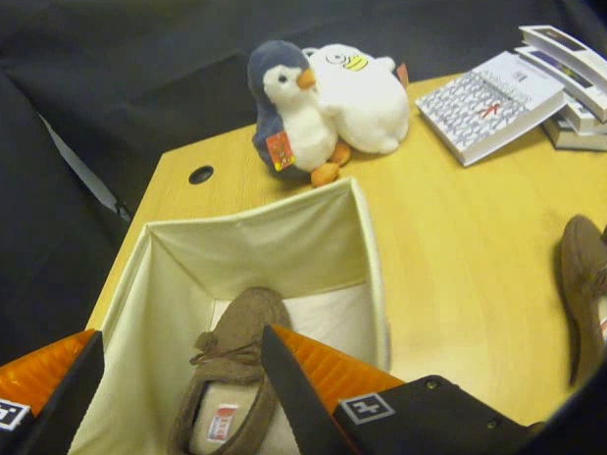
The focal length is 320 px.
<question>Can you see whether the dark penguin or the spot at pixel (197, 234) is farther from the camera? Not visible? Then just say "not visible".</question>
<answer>the dark penguin</answer>
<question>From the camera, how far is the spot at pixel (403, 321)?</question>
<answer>approx. 32.7 cm</answer>
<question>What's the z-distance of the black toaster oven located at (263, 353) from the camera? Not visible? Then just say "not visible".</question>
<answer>not visible</answer>
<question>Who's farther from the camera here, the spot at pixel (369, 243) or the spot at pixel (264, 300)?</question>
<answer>the spot at pixel (264, 300)</answer>
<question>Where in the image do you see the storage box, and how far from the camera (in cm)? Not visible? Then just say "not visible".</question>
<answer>(174, 276), 29.1 cm</answer>
